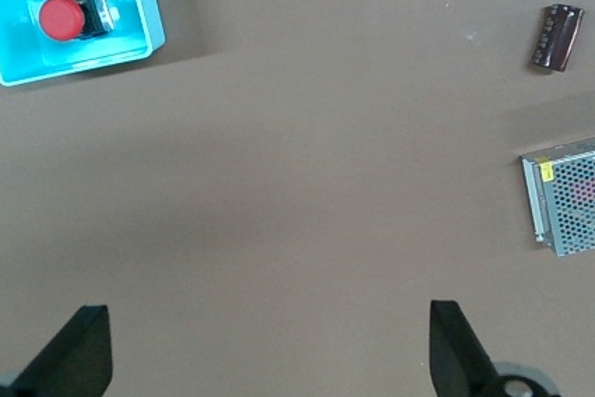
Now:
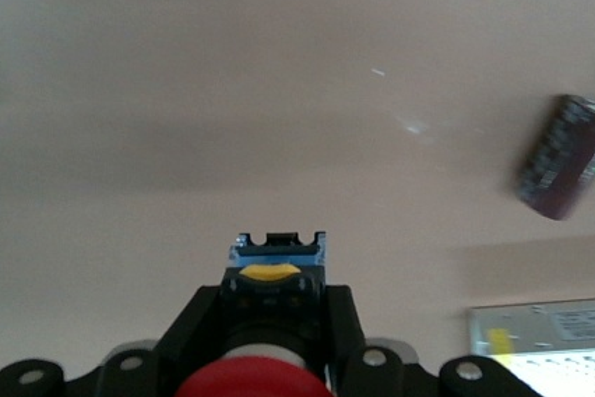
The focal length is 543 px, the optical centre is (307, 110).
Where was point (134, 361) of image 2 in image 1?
on the gripper
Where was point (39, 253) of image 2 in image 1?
[248, 150]
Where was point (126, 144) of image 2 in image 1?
[306, 66]
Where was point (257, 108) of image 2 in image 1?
[382, 34]
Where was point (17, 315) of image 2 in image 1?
[228, 201]
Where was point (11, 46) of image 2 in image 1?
[243, 13]
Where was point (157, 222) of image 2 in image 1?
[323, 117]
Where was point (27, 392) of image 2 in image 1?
on the gripper
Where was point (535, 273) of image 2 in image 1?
[555, 123]
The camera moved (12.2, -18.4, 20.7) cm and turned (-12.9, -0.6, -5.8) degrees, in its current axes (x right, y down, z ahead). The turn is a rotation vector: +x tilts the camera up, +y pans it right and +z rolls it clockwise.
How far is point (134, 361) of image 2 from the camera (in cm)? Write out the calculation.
Match in image 1: it moves with the camera, so can't triangulate
Depth ≈ 11.5 cm
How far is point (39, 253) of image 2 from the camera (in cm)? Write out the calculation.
Match in image 1: (248, 150)
Lens distortion: small
With the camera's turn undone = (248, 150) rotated by (12.9, 0.6, 5.8) degrees = (256, 21)
Disparity in y = 21 - 253 = -232 px
Pixels from centre = 21 - 110 = -89 px
Depth = (focal length · move down - pixels from centre · move ahead) / disparity = (543 · (-18.4) - (-89) · 20.7) / (-232) = (-9991.2 - (-1842.3)) / (-232) = -8148.9 / (-232) = 35.1 cm
